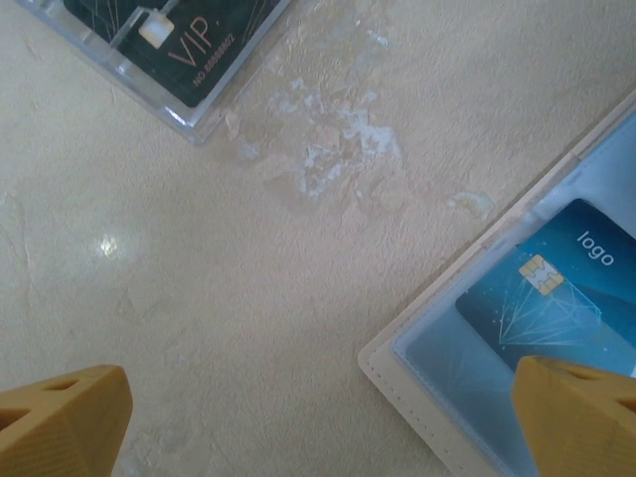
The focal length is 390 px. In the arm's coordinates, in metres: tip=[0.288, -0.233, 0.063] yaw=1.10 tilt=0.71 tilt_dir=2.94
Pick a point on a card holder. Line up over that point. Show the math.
Card holder: pixel (422, 393)
Going straight down, the gripper lands at: (346, 360)
Gap right in the image ≈ 0.026 m
Gap up in the image ≈ -0.011 m
Image right, in the arm's axes = (cos(yaw), sin(yaw)) = (cos(1.10), sin(1.10)) = (0.454, 0.891)
Image up, in the arm's axes = (-sin(yaw), cos(yaw)) = (-0.891, 0.454)
Move = gap right × image right + gap up × image up = 0.026 × (0.454, 0.891) + (-0.011) × (-0.891, 0.454) = (0.022, 0.018) m
Goal = tip + move = (0.288, -0.233) + (0.022, 0.018) = (0.310, -0.215) m
Distance to move = √(0.022² + 0.018²) = 0.028 m
Lined up to begin with (within 0.02 m)? 0.028 ≥ 0.02, so no
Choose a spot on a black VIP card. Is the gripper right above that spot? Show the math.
Black VIP card: pixel (184, 45)
Going straight down, the gripper lands at: (346, 360)
Gap right in the image ≈ -0.055 m
Gap up in the image ≈ 0.115 m
Image right, in the arm's axes = (cos(yaw), sin(yaw)) = (cos(1.10), sin(1.10)) = (0.454, 0.891)
Image up, in the arm's axes = (-sin(yaw), cos(yaw)) = (-0.891, 0.454)
Move = gap right × image right + gap up × image up = -0.055 × (0.454, 0.891) + 0.115 × (-0.891, 0.454) = (-0.127, 0.003) m
Goal = tip + move = (0.288, -0.233) + (-0.127, 0.003) = (0.161, -0.230) m
Distance to move = √((-0.127)² + 0.003²) = 0.127 m
Lined up (within 0.02 m)? 0.127 ≥ 0.02, so no
